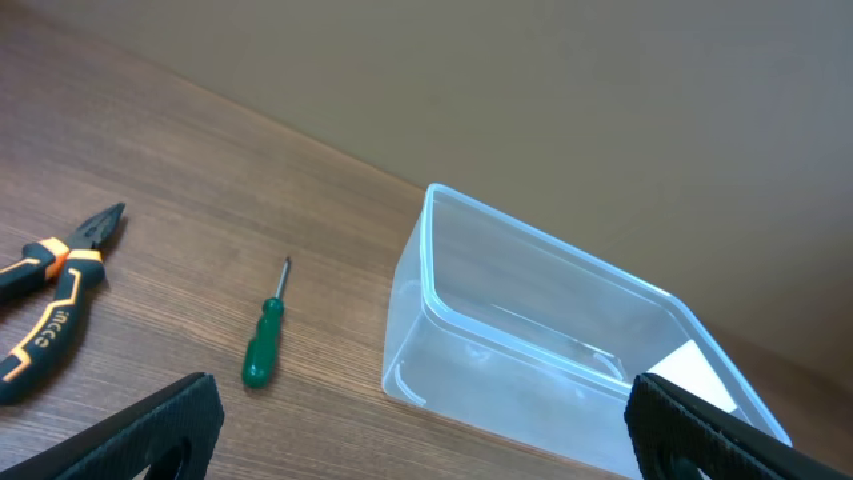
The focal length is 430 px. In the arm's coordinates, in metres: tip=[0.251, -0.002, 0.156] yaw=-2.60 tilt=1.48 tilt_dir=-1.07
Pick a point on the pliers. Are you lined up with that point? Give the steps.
Pliers: pixel (67, 259)
Going straight down, the gripper lands: below the image
Error right in the image ≈ -0.164 m
Error up in the image ≈ 0.149 m
Image right, in the arm's axes = (cos(yaw), sin(yaw)) = (cos(-2.60), sin(-2.60)) = (-0.857, -0.516)
Image up, in the arm's axes = (-sin(yaw), cos(yaw)) = (0.516, -0.857)
Move = error right × image right + error up × image up = -0.164 × (-0.857, -0.516) + 0.149 × (0.516, -0.857) = (0.217, -0.043) m
Target = tip + move = (0.251, -0.002) + (0.217, -0.043) = (0.468, -0.045) m
Distance to move = √(0.217² + (-0.043)²) = 0.221 m
Lined up (within 0.02 m)? 0.221 ≥ 0.02, so no
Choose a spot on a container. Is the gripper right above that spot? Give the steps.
Container: pixel (528, 328)
Going straight down, the gripper lands: below the image
Error right in the image ≈ 0.195 m
Error up in the image ≈ 0.270 m
Image right, in the arm's axes = (cos(yaw), sin(yaw)) = (cos(-2.60), sin(-2.60)) = (-0.857, -0.516)
Image up, in the arm's axes = (-sin(yaw), cos(yaw)) = (0.516, -0.857)
Move = error right × image right + error up × image up = 0.195 × (-0.857, -0.516) + 0.270 × (0.516, -0.857) = (-0.028, -0.332) m
Target = tip + move = (0.251, -0.002) + (-0.028, -0.332) = (0.223, -0.334) m
Distance to move = √((-0.028)² + (-0.332)²) = 0.333 m
Lined up (within 0.02 m)? 0.333 ≥ 0.02, so no
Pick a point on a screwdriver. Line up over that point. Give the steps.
Screwdriver: pixel (261, 352)
Going straight down, the gripper lands: below the image
Error right in the image ≈ -0.037 m
Error up in the image ≈ 0.131 m
Image right, in the arm's axes = (cos(yaw), sin(yaw)) = (cos(-2.60), sin(-2.60)) = (-0.857, -0.516)
Image up, in the arm's axes = (-sin(yaw), cos(yaw)) = (0.516, -0.857)
Move = error right × image right + error up × image up = -0.037 × (-0.857, -0.516) + 0.131 × (0.516, -0.857) = (0.099, -0.093) m
Target = tip + move = (0.251, -0.002) + (0.099, -0.093) = (0.350, -0.095) m
Distance to move = √(0.099² + (-0.093)²) = 0.136 m
Lined up to begin with (within 0.02 m)? 0.136 ≥ 0.02, so no
